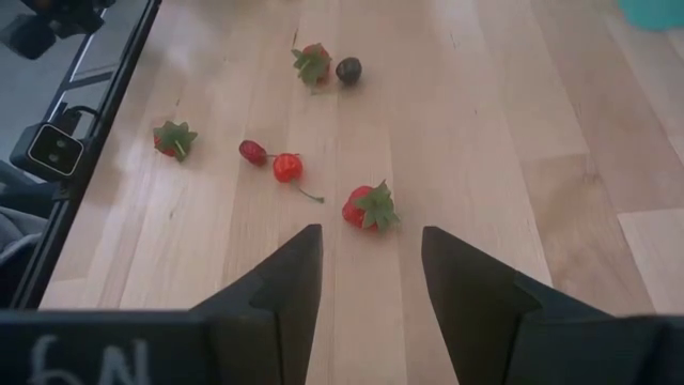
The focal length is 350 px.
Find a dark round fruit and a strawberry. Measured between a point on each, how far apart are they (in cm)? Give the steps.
Dark round fruit: at (347, 71), depth ≈ 31.9 cm
Strawberry: at (369, 214), depth ≈ 24.0 cm
Difference in the image plane ≈ 12.7 cm
Depth difference = 31.9 - 24.0 = 7.9 cm
Total distance = sqrt(difference in the image plane^2 + depth difference^2) = sqrt(12.7^2 + 7.9^2) = 15.0 cm
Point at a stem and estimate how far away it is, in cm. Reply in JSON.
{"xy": [319, 199], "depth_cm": 28.4}
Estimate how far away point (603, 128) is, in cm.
24.7
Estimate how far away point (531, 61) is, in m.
0.29
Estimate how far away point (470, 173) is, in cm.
25.9
